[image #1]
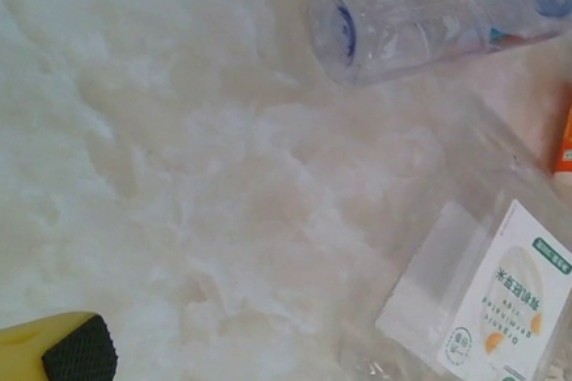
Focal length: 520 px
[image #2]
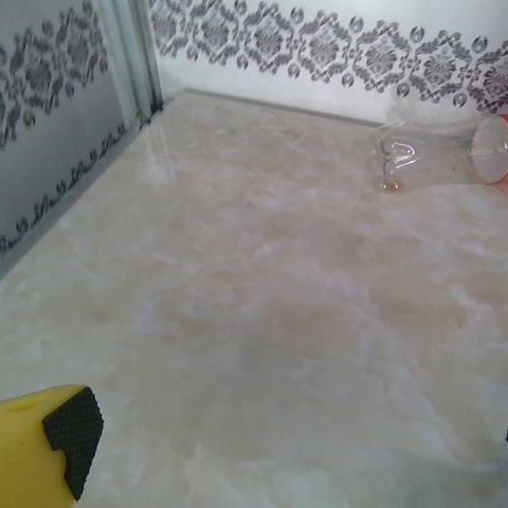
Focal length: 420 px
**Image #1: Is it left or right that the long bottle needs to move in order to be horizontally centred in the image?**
left

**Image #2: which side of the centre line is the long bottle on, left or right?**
right

